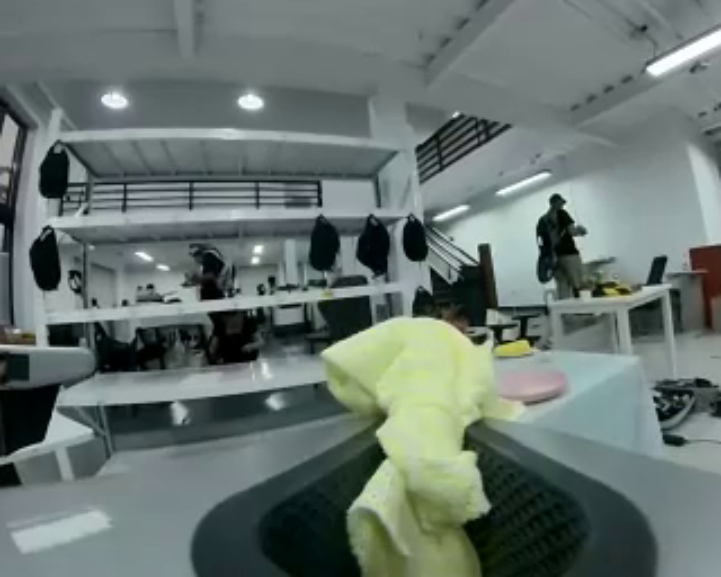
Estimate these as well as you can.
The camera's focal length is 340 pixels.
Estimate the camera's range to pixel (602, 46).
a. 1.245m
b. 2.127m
b. 2.127m
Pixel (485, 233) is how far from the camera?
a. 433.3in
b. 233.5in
b. 233.5in
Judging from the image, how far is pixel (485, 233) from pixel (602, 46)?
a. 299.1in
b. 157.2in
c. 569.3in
b. 157.2in
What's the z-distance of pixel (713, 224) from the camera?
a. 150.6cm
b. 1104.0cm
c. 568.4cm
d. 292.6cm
d. 292.6cm
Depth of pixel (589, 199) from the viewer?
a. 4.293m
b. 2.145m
a. 4.293m
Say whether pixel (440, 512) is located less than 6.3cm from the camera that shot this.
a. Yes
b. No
b. No
